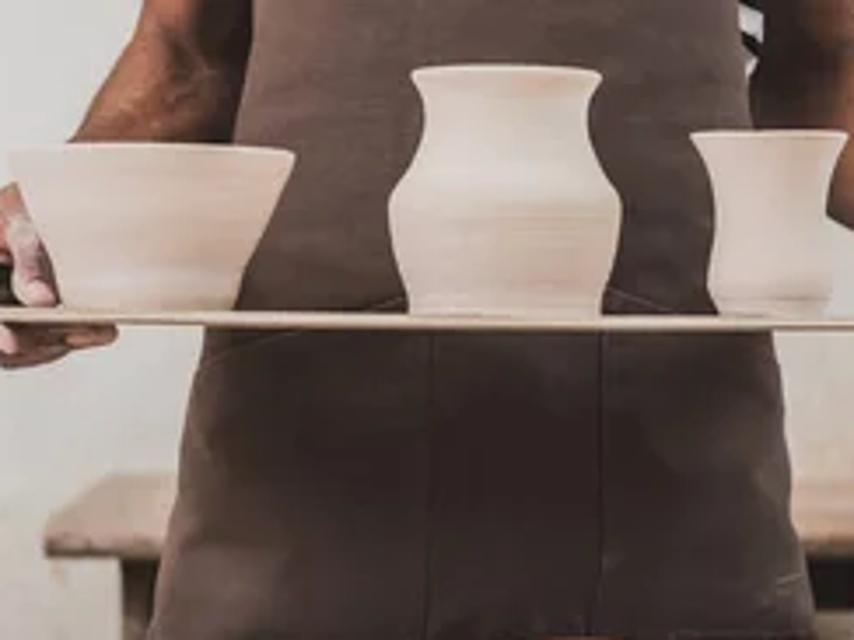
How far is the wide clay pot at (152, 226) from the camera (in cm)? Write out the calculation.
Edge pixels: (10, 163), (295, 163)
True span ≈ 15.5 cm
Span in pixels = 295 - 10 = 285 px
Focal length ≈ 2160 px
Depth = focal length × true span / span in pixels = 2160 × 15.5 / 285 = 117.5 cm
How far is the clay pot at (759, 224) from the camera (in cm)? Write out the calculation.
Edge pixels: (770, 130), (770, 317)
True span ≈ 11.3 cm
Span in pixels = 317 - 130 = 187 px
Depth = focal length × true span / span in pixels = 2160 × 11.3 / 187 = 130.5 cm
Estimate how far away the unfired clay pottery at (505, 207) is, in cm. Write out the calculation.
Edge pixels: (505, 64), (505, 316)
True span ≈ 13.8 cm
Span in pixels = 316 - 64 = 252 px
Depth = focal length × true span / span in pixels = 2160 × 13.8 / 252 = 118.3 cm
